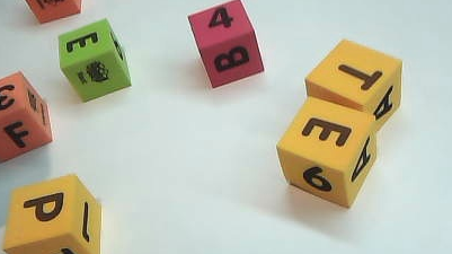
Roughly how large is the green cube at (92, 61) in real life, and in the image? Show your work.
True span ≈ 6.7 cm
Opposite edges: (81, 28), (104, 94)
Apparent span = √((104 − 81)² + (94 − 28)²) = 70 px
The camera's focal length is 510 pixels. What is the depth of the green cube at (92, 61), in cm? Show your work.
Distance = focal length × true span ÷ apparent span = 510 × 6.7 ÷ 70 = 48.8 cm
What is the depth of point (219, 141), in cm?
43.0
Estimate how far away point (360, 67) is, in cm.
37.7
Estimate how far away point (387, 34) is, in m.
0.461
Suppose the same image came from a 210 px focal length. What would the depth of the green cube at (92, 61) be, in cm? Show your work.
Distance = focal length × true span ÷ apparent span = 210 × 6.7 ÷ 70 = 20.1 cm
